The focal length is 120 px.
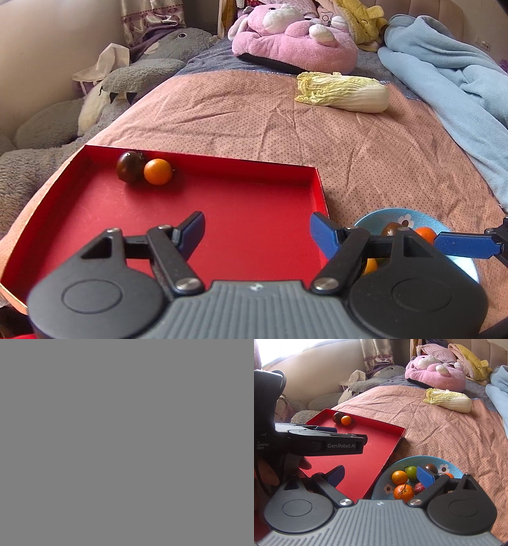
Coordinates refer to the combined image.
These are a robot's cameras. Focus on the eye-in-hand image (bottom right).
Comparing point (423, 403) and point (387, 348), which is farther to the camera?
point (387, 348)

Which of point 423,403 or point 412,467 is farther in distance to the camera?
point 423,403

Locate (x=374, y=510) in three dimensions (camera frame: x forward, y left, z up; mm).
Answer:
(50, 3, -34)

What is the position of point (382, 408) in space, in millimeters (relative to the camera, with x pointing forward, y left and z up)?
(452, -6, 116)

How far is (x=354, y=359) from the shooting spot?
127.9 cm

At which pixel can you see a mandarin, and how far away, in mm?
(403,492), 193 mm

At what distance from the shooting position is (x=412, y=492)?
19.4cm

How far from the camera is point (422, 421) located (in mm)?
375

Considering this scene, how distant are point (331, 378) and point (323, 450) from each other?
1.390m

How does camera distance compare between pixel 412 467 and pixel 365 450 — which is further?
pixel 365 450

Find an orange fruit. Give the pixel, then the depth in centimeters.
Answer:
(399, 477), 21.8 centimeters

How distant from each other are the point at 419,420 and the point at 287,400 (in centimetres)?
117.0

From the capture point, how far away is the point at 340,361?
1151 millimetres

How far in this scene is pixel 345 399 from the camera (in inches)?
38.98

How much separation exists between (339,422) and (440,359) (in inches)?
43.37

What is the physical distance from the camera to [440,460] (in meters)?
0.243

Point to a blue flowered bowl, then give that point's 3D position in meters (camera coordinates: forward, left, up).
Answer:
(413, 457), at (0.256, -0.072, -0.042)

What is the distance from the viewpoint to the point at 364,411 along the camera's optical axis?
0.452 metres

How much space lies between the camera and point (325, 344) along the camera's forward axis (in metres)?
0.907

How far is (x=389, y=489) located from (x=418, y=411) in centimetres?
30.0

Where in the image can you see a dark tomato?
(431, 468)
